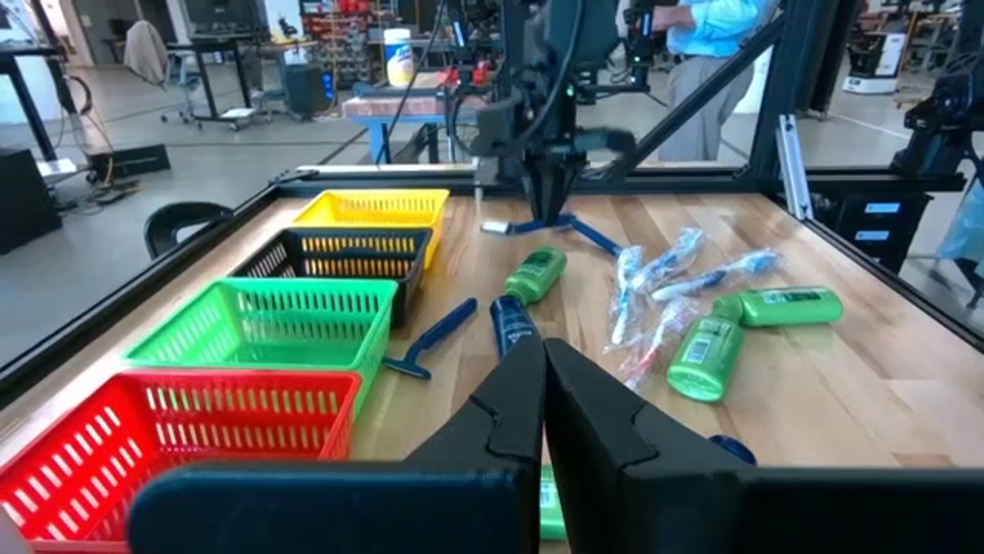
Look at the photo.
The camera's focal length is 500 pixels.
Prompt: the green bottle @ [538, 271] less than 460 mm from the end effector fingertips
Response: yep

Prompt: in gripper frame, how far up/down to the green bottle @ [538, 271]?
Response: down: 97 mm

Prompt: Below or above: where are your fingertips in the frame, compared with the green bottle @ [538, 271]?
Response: below

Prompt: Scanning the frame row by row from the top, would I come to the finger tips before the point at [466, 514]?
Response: yep

